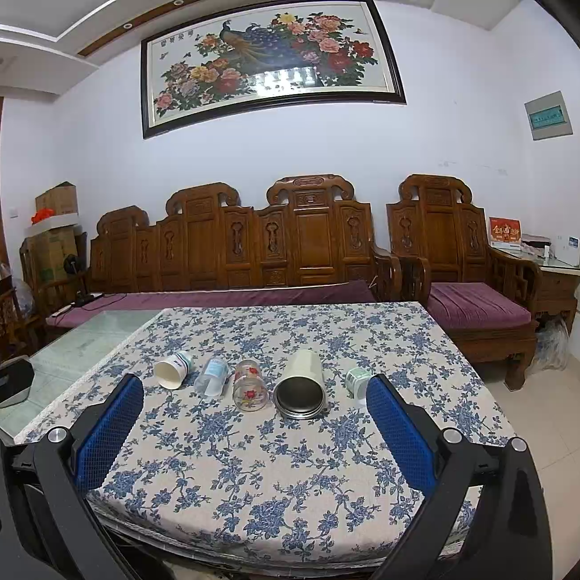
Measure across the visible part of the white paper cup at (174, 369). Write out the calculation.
Actual span: about 6.5 cm
Edges: (167, 356), (181, 383)
Span in the image = sqrt((181 - 167)^2 + (383 - 356)^2) = 30 px
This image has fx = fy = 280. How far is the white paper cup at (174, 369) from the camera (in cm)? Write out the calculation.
Distance from the camera = focal length * actual span / span in the image = 280 * 6.5 / 30 = 60.7 cm
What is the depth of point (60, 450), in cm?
5.8
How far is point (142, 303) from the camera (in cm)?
159.5
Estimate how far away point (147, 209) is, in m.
1.842
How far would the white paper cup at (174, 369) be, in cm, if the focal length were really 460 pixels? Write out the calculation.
Distance from the camera = focal length * actual span / span in the image = 460 * 6.5 / 30 = 99.7 cm
